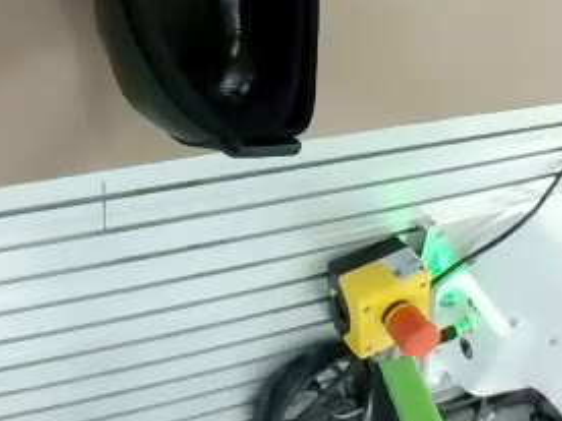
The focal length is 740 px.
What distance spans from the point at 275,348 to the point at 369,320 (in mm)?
110

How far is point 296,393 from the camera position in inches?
27.46

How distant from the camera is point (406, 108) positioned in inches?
15.67

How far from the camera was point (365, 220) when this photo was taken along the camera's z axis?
64.2 centimetres

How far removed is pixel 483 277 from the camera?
0.69m

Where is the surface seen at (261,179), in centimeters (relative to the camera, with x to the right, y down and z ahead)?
(-1.4, -2.3, 56.5)

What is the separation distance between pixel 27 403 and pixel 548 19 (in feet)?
1.65

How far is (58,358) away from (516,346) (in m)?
0.41

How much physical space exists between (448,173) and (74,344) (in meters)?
0.36

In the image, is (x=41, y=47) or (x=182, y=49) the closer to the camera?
(x=182, y=49)

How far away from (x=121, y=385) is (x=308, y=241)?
8.16 inches

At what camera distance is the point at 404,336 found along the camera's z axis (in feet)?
2.00

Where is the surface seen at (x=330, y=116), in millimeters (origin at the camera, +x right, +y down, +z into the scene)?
(26, -48, 377)

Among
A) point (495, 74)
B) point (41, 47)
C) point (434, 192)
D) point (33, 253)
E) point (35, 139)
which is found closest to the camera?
point (41, 47)

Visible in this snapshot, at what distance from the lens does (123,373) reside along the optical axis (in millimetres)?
621

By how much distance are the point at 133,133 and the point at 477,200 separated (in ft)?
1.47

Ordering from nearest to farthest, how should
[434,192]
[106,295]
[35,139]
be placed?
1. [35,139]
2. [106,295]
3. [434,192]

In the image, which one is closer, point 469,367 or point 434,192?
point 434,192

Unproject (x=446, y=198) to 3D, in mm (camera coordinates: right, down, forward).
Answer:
(154, -11, 675)

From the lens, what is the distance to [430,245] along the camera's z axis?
2.237ft

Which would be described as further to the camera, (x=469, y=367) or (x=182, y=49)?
(x=469, y=367)

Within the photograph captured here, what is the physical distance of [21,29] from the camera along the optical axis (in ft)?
0.91

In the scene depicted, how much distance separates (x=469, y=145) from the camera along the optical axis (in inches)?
25.57
